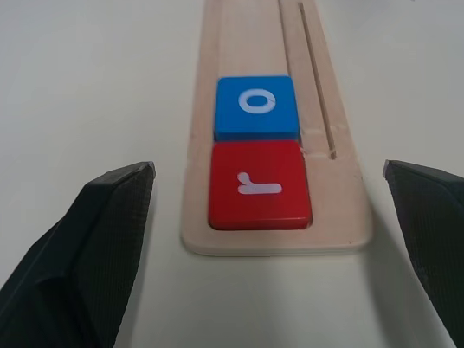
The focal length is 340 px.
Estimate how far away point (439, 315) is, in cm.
7.6
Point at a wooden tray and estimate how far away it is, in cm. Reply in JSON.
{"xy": [262, 23], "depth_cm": 18.7}
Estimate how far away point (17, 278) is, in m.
0.059
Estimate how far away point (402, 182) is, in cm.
9.2
